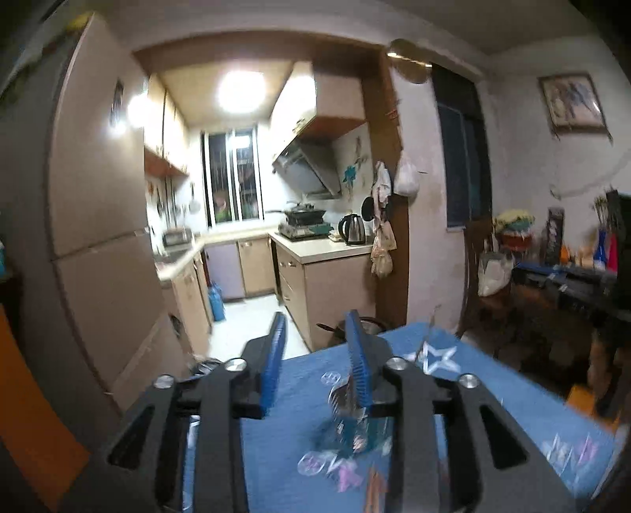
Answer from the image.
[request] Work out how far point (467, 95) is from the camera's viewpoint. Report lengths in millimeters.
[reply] approx. 1470 millimeters
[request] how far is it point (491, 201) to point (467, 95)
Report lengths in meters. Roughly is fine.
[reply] approx. 1.02 meters
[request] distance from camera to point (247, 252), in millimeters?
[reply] approx. 2739 millimeters
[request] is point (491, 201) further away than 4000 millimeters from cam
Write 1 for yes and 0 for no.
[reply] 0
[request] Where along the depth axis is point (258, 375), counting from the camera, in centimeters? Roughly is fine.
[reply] approx. 7 centimeters
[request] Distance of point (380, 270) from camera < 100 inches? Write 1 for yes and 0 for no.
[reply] 1
